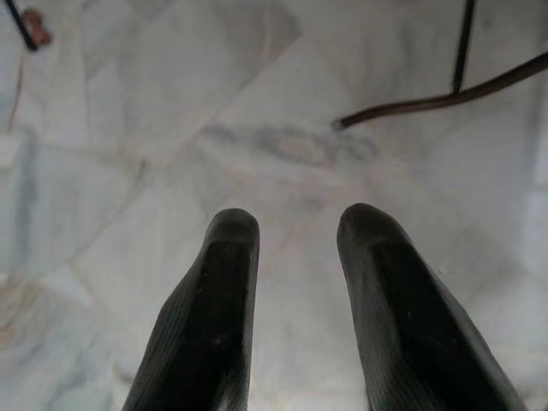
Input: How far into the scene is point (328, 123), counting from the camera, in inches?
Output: ~29 in
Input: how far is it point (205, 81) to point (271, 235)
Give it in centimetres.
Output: ~41 cm
